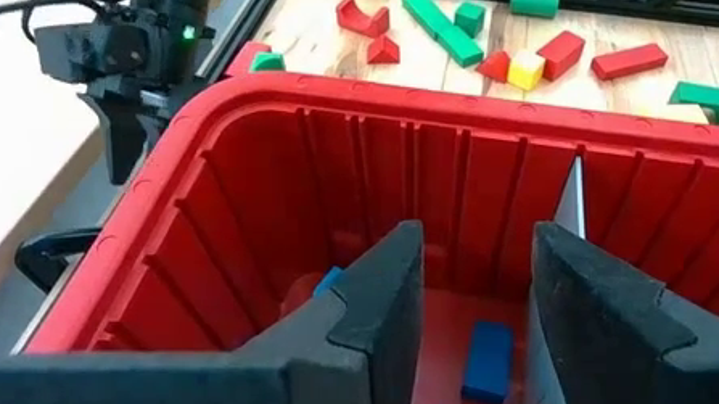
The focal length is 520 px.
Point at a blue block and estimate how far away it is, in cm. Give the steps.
Position in the image: (488, 366)
Endpoints: (482, 401), (497, 324)
Apparent size = √((497 − 482)² + (401 − 324)²) = 78 px
Real size ≈ 5.4 cm
Distance = focal length × real size ÷ apparent size = 520 × 5.4 ÷ 78 = 36.0 cm
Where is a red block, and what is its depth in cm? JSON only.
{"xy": [628, 61], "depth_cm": 61.2}
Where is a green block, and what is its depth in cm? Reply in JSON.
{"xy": [718, 98], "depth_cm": 55.5}
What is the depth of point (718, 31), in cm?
67.9
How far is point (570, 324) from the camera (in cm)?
8.5
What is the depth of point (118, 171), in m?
0.44
